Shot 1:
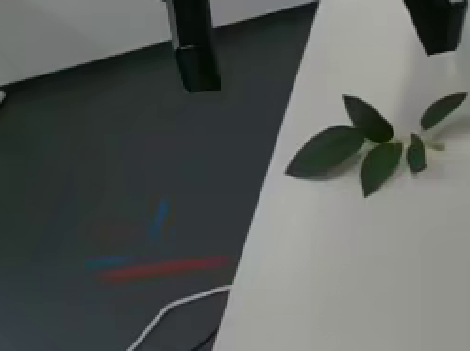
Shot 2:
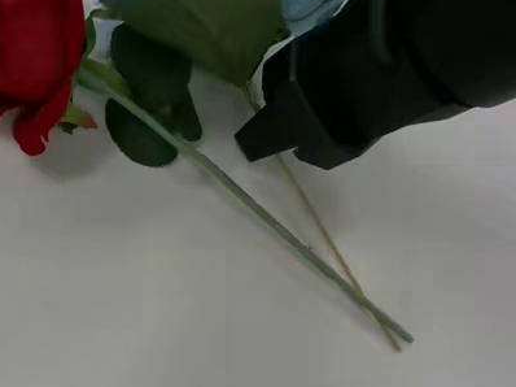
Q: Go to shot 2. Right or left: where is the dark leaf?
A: Left.
